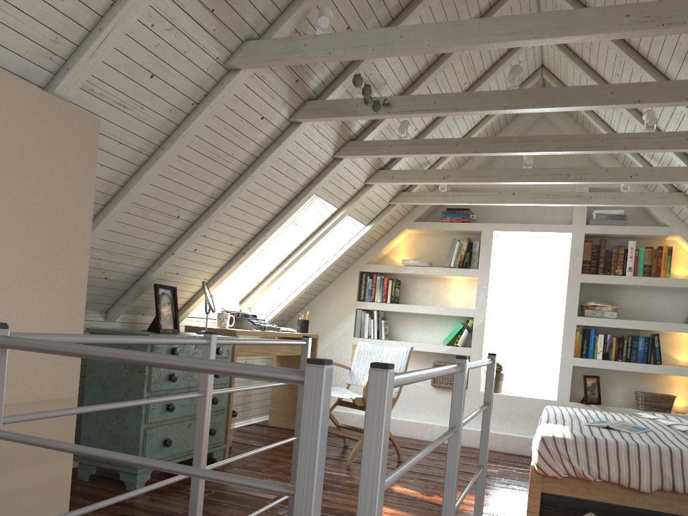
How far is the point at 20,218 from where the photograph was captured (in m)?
1.88

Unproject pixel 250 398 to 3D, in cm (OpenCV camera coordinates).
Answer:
(-79, 118, 490)

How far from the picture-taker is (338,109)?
295cm

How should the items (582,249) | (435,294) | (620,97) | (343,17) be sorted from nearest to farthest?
(620,97), (343,17), (582,249), (435,294)

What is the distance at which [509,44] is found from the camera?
212 cm

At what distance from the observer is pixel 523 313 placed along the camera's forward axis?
510 cm

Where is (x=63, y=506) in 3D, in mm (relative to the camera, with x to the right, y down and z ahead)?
(-998, 879, 2010)

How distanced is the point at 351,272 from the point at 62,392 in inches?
136

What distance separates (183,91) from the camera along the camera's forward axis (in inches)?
96.4

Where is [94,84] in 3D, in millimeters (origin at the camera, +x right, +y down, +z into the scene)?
(-867, -597, 2159)

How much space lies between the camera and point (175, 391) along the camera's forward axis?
3019 millimetres

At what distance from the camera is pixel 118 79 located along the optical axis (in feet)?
7.25

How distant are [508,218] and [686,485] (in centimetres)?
285

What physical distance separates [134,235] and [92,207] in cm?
82

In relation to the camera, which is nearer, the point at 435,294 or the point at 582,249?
the point at 582,249

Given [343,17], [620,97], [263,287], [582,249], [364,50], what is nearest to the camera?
[364,50]

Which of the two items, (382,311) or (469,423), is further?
(382,311)

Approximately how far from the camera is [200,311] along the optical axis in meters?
4.27

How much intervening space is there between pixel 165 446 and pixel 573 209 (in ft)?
12.1

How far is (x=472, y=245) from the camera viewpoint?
503 cm

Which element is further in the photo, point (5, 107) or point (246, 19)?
point (246, 19)

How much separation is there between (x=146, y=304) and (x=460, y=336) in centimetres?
259

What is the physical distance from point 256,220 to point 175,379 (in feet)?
3.66
